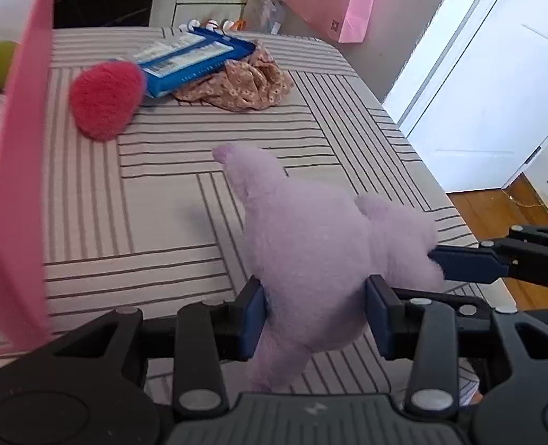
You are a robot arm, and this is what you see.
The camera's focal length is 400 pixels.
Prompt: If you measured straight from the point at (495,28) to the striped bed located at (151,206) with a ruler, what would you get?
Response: I'd say 91.1cm.

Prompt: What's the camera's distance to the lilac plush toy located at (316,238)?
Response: I'd say 15.5cm.

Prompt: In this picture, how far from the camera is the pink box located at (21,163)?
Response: Somewhere near 16.1cm.

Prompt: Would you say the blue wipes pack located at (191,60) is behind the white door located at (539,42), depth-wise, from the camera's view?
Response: No.

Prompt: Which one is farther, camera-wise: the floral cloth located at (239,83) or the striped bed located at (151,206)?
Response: It's the floral cloth.

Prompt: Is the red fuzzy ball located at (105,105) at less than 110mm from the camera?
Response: No.

